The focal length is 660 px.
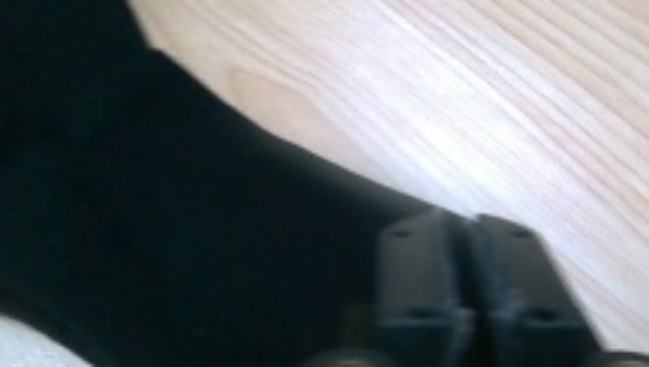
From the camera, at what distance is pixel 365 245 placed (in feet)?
0.564

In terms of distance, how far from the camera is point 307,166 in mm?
190

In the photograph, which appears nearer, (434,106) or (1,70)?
(434,106)

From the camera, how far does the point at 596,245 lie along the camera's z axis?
0.562 feet

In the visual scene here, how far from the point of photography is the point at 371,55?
0.213 m

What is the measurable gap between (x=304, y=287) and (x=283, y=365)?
0.022 meters

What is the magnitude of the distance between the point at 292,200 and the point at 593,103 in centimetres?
9.6

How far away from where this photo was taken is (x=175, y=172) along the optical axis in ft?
0.640

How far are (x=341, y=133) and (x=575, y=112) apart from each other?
2.80 inches

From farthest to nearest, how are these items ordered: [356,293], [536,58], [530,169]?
[536,58] → [530,169] → [356,293]

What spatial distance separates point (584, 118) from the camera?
0.631 feet

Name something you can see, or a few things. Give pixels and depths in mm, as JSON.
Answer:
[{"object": "sock", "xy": [97, 218], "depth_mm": 189}]

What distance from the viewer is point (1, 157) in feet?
0.668

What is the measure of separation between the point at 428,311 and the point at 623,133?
137mm

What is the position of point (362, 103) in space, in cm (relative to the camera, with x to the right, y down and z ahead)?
(1.2, -2.4, 20.4)

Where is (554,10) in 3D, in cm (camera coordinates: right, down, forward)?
(7.6, -5.7, 21.5)

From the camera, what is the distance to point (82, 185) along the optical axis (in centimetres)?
19.6

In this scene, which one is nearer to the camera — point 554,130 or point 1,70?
point 554,130
